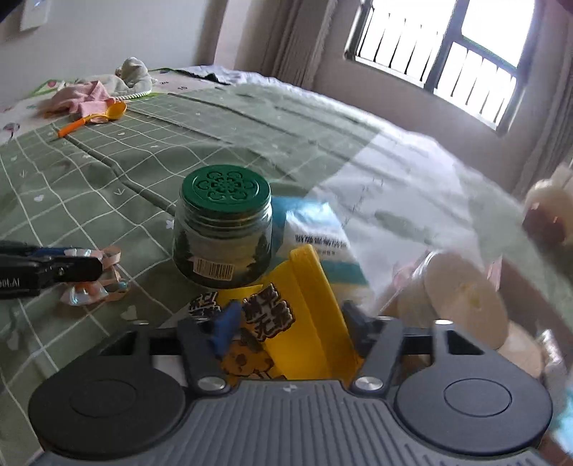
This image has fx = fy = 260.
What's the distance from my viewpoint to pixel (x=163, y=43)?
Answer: 1045 millimetres.
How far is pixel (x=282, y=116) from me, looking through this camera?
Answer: 637 millimetres.
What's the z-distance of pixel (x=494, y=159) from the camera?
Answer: 1508 millimetres.
